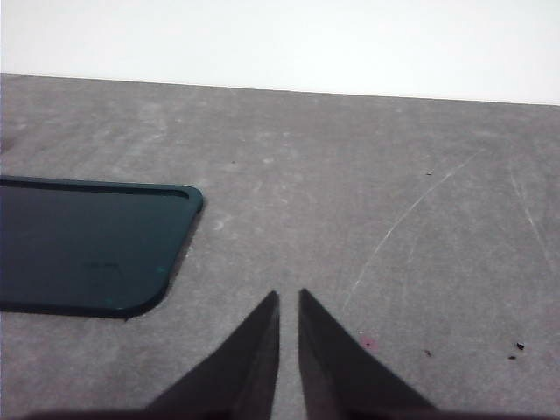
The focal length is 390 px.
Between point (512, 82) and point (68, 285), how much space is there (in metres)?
0.688

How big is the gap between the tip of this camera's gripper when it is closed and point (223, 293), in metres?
0.170

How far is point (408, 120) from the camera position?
1.958 ft

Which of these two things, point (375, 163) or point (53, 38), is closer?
point (375, 163)

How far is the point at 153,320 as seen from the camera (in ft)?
0.856

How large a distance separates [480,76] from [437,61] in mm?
77

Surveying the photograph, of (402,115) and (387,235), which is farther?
(402,115)

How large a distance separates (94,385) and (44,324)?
64 millimetres

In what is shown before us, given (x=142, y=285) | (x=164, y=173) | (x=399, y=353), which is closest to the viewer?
(x=399, y=353)

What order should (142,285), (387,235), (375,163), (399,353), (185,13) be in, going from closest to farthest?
(399,353) → (142,285) → (387,235) → (375,163) → (185,13)

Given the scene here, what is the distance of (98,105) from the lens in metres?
0.590

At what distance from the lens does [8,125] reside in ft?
1.693

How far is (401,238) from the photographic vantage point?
1.143 ft

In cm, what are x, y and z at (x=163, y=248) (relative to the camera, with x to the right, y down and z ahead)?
(-9.9, 3.2, 31.6)

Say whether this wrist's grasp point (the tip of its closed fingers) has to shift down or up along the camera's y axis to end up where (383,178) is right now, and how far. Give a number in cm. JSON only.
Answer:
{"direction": "up", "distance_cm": 6.4}

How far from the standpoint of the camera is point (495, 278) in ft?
1.012

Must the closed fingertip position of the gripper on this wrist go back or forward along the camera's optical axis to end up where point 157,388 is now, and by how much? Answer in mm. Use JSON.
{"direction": "forward", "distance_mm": 99}

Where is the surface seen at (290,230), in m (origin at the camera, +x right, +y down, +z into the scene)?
(0.004, 0.019, 0.351)

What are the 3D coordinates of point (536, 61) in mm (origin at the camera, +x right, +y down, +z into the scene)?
(395, -233, 626)

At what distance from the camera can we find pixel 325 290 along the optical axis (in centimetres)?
29.1

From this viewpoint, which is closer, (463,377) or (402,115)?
(463,377)

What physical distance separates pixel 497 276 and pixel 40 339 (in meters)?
0.325

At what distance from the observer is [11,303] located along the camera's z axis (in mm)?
262

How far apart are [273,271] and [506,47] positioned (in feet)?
1.836

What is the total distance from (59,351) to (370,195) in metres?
0.298

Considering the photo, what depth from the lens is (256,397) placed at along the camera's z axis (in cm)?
8.3

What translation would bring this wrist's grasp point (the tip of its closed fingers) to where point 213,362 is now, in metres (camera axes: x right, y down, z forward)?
(-0.016, 0.002, -0.042)
